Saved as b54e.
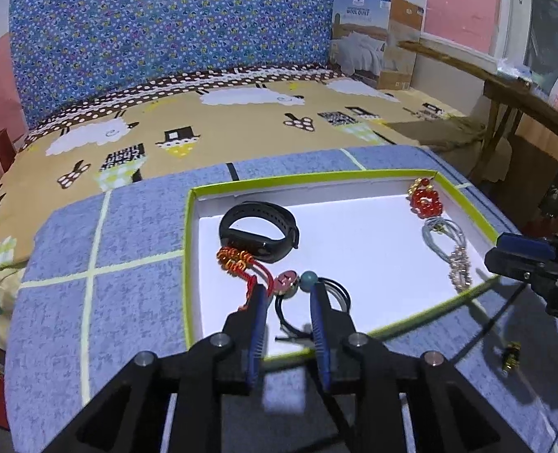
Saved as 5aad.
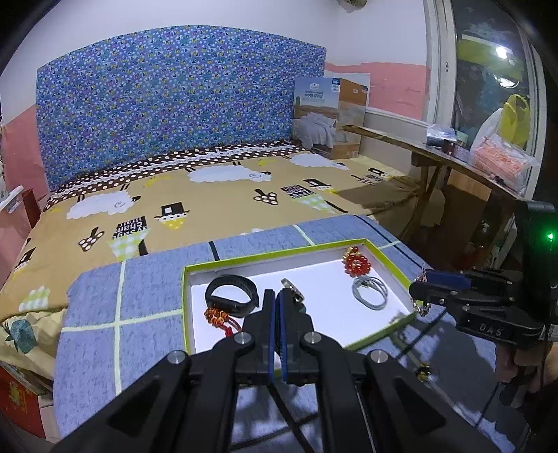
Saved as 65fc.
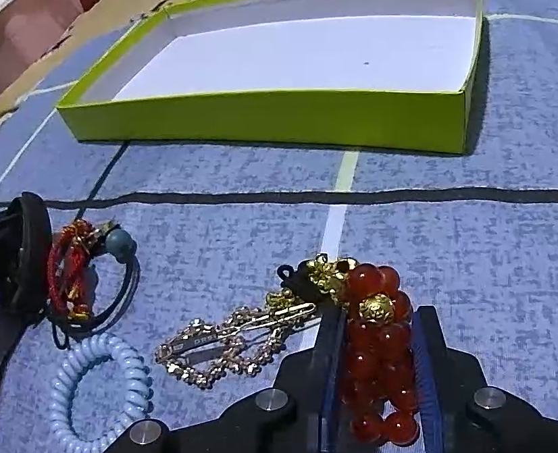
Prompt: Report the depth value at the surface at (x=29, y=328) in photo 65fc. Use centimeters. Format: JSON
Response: {"answer_cm": 18.4}

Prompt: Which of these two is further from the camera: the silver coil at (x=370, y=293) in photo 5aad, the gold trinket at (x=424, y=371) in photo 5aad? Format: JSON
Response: {"answer": "silver coil"}

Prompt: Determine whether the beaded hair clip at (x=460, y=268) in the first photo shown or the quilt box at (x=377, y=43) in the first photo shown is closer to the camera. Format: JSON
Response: {"answer": "beaded hair clip"}

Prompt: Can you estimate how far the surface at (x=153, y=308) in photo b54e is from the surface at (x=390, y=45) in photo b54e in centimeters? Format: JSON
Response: {"answer_cm": 129.7}

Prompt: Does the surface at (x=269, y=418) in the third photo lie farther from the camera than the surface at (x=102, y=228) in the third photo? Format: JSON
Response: {"answer": false}

